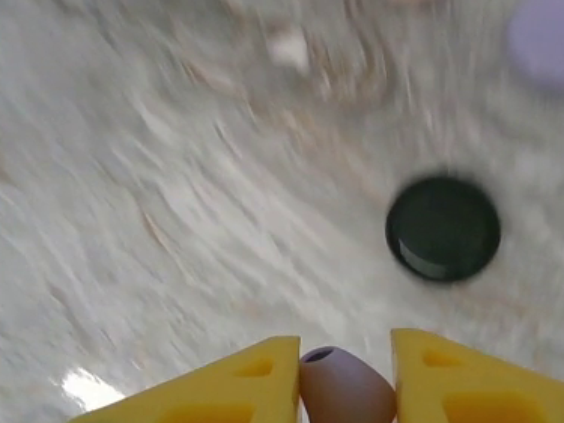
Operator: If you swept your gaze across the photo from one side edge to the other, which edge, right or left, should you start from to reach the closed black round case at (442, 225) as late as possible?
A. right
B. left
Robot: B. left
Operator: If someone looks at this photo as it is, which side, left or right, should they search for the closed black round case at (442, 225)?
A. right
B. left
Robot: A. right
